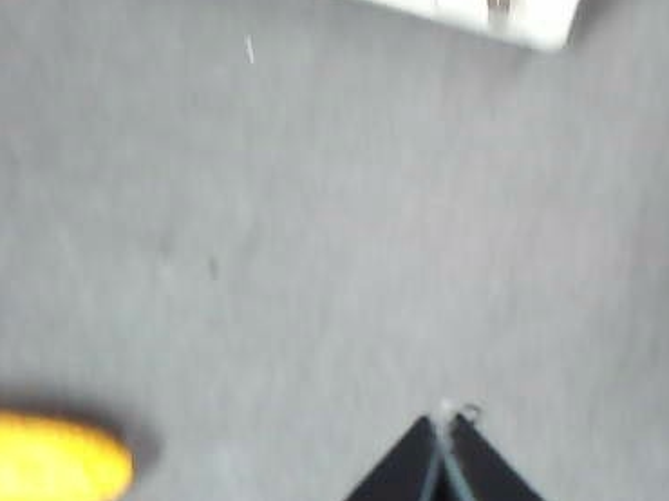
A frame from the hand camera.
> If you stretched a string from the spot at pixel (302, 498) straight to the spot at pixel (120, 400), how long would it be?
A: 9.4 cm
B: 14.0 cm
A
> Could you estimate how far the spot at pixel (120, 400) is from the camera?
A: 79.2 cm
B: 162.7 cm
C: 18.8 cm
D: 38.6 cm
D
> Depth estimate for the spot at pixel (293, 425), please.
A: 59.1 cm
B: 37.6 cm
B
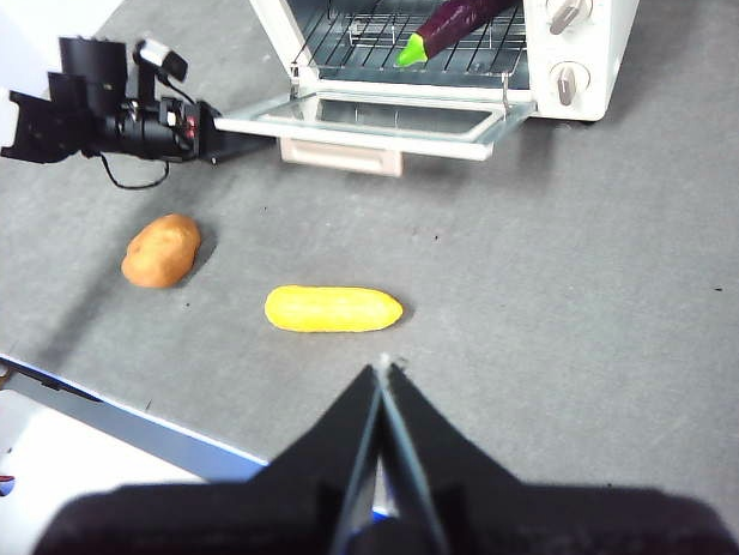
> If you stretched a string from the spot at pixel (582, 251) straight to the spot at pixel (331, 210), how long would it be?
A: 27.2 cm
B: 15.3 cm
A
> Could you estimate how far the spot at pixel (582, 251) is from the camera?
A: 30.4 cm
B: 49.2 cm
C: 18.7 cm
D: 79.9 cm
B
> Depth estimate for the spot at pixel (168, 36), please.
A: 144.7 cm
B: 91.6 cm
B
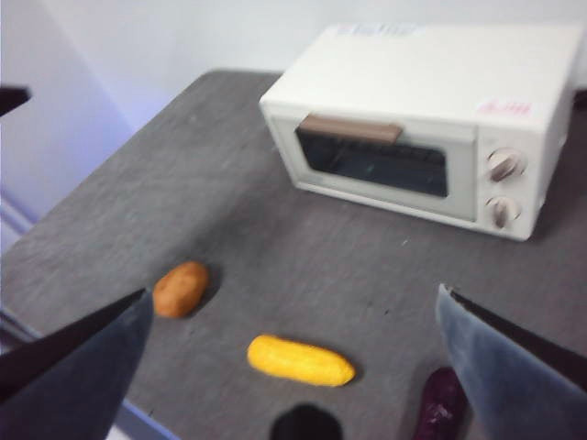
> If you stretched a string from the table at pixel (276, 248) straight to the spot at pixel (126, 184), how long would it be?
A: 95.0 cm
B: 43.7 cm
B
> Could you estimate how far the spot at pixel (280, 99) is from the camera?
A: 109.1 cm
B: 210.4 cm
C: 56.5 cm
C
> Depth estimate for the table at pixel (276, 248), please.
A: 66.5 cm
B: 125.8 cm
C: 35.1 cm
D: 18.6 cm
A
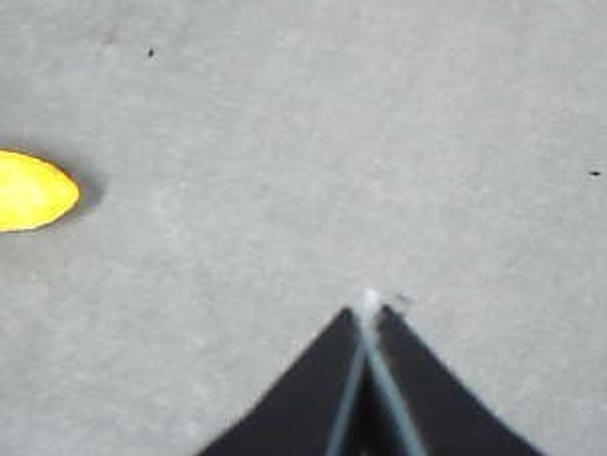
> If you stretched a string from the spot at pixel (370, 424) straight to the spot at pixel (157, 396), how long would it be?
A: 33.4 cm
B: 16.9 cm
A
> Could you estimate how far the spot at pixel (318, 149) is from the camera?
A: 98.1 cm
B: 47.7 cm
B
> Depth estimate for the spot at pixel (557, 97), please.
A: 11.9 cm
B: 24.0 cm
C: 48.3 cm
C
